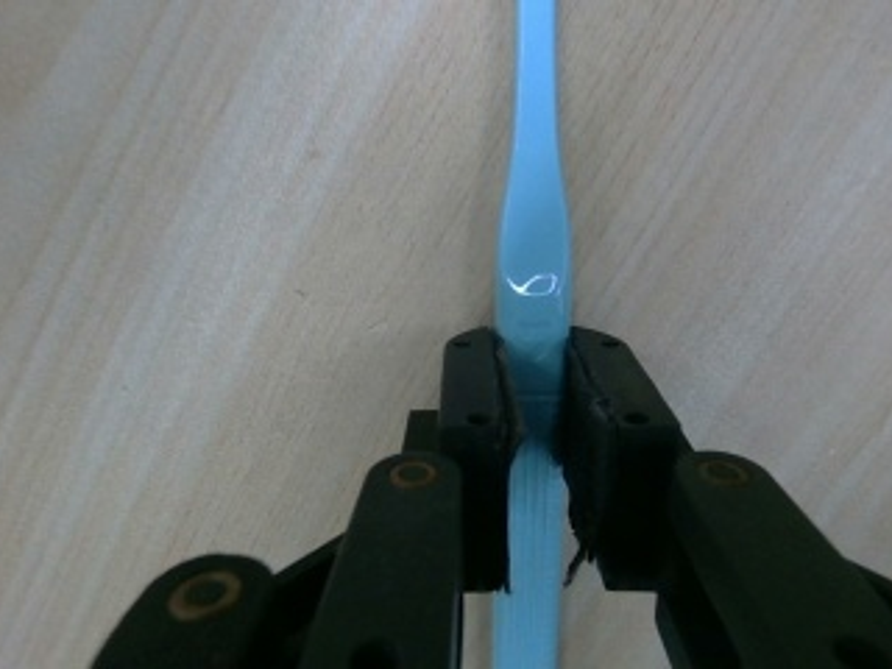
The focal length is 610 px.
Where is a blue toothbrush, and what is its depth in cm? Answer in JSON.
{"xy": [533, 266], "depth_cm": 8.8}
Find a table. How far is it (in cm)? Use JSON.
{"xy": [174, 280], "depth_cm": 10.5}
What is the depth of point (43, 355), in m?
0.107
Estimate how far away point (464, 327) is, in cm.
10.6
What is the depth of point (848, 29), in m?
0.100
